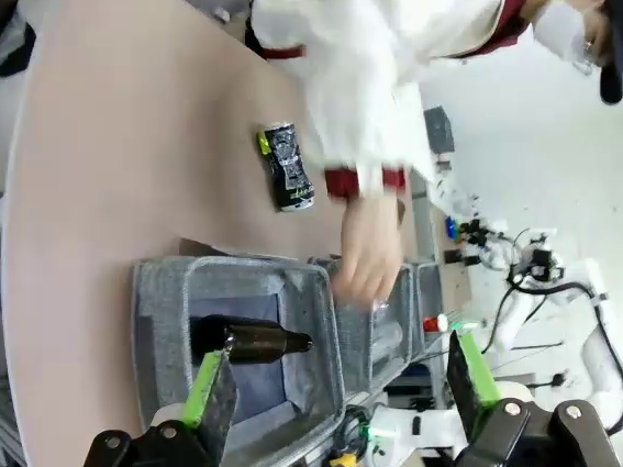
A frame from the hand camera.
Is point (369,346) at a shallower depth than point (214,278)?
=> no
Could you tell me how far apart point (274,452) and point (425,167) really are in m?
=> 1.605
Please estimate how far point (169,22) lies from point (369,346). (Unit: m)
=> 0.541
